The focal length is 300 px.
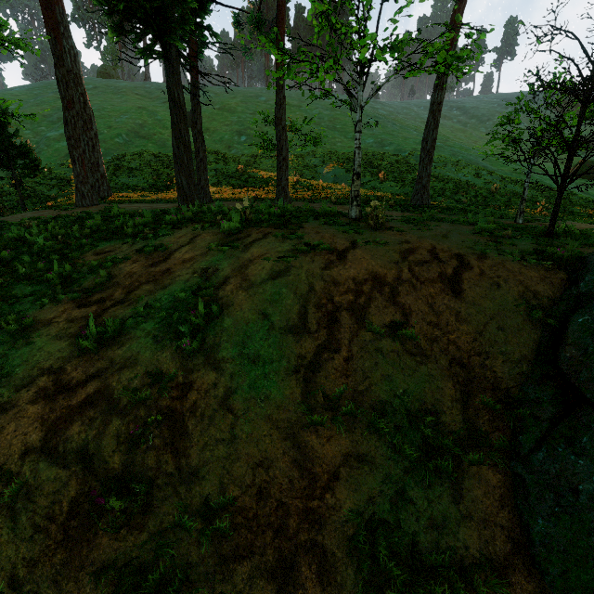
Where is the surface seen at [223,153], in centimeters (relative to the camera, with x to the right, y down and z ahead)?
(-835, -1622, 3359)

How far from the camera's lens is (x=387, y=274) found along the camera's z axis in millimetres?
5602

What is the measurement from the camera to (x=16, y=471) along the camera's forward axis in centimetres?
366

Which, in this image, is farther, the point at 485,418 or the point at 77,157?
the point at 77,157

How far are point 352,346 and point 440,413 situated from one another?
1622 mm

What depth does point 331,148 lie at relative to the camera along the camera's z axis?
37344 mm

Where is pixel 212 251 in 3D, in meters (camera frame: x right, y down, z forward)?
(-1.95, -1.03, 6.82)

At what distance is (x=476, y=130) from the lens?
70.6 meters

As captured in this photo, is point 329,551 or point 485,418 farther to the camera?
point 485,418

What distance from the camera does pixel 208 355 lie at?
4.53 m

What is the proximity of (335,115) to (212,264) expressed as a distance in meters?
55.0

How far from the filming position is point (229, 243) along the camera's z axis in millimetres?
6797

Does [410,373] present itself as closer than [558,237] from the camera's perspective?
Yes

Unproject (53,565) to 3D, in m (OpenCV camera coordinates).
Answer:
(-2.75, 3.03, 3.35)

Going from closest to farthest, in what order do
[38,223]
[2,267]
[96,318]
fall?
[96,318] → [2,267] → [38,223]

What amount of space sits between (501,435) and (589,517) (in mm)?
1098

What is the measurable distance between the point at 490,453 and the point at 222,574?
12.7ft

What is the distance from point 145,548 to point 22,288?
698cm

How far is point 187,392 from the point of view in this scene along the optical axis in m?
4.25

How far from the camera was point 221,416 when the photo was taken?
165 inches

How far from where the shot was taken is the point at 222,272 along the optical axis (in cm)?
589

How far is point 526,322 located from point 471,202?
65.7ft

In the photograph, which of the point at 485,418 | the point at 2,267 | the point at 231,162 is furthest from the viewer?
the point at 231,162
